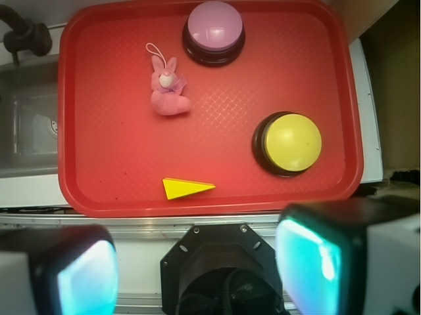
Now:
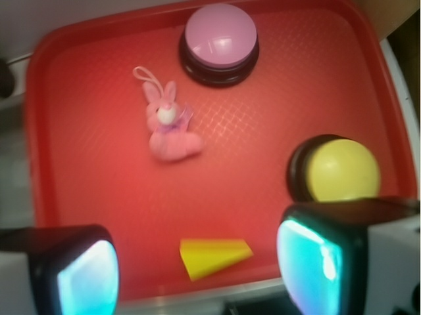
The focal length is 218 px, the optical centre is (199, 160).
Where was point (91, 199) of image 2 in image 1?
[102, 139]
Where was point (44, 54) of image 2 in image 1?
[78, 24]
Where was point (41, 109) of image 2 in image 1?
[71, 66]
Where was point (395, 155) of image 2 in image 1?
[346, 136]
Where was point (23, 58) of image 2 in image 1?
[59, 26]
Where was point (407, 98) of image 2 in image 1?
[369, 94]
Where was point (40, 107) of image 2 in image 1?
[71, 65]
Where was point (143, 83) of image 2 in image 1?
[152, 56]
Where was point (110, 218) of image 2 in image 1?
[114, 155]
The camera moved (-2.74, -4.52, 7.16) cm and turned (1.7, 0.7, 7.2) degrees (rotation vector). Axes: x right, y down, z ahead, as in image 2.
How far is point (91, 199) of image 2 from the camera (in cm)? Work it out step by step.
Match in image 1: (102, 139)
Lens distortion: small
With the camera's turn undone = (102, 139) rotated by (-1.7, -0.7, -7.2) degrees = (97, 158)
Shift in y = 158 - 199 = -41 px
Pixels from centre = 158 - 160 = -2 px
Depth = (focal length × move down - pixels from centre × move ahead) / shift = (218 × (-4.52) - (-2) × 7.16) / (-41) = (-985.36 - (-14.32)) / (-41) = -971.04 / (-41) = 23.7 cm
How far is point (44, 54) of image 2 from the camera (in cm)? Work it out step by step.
Match in image 1: (78, 24)
Lens distortion: too large to triangulate
Estimated depth ≈ 23.3 cm
